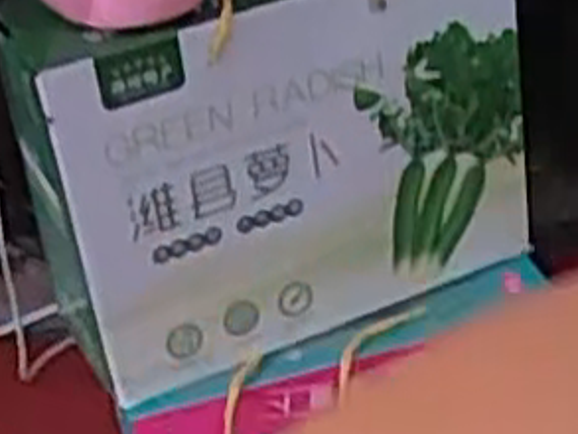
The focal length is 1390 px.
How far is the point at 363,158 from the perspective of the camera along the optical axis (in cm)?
100.3

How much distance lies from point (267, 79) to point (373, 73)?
81mm

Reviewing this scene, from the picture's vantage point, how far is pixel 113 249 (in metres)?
0.948

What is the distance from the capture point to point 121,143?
0.917 metres

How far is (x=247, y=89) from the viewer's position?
0.941m

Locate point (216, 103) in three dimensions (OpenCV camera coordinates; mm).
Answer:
(-48, -75, 932)

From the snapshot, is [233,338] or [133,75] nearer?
[133,75]

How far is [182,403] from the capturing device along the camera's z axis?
0.993 m

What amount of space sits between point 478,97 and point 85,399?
381mm

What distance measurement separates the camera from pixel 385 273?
107.8 cm

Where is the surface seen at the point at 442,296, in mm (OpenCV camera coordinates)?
(117, 61, 1058)

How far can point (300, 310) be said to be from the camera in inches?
40.64

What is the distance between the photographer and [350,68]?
3.194 feet

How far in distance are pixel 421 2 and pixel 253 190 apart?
17.6 centimetres

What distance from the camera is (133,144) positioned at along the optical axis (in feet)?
3.025

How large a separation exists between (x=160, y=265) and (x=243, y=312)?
0.263ft

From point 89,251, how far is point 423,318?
0.842ft

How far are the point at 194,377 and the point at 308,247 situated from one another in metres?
0.124

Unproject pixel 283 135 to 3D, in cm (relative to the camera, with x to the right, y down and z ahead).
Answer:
(-0.4, -5.7, 97.0)
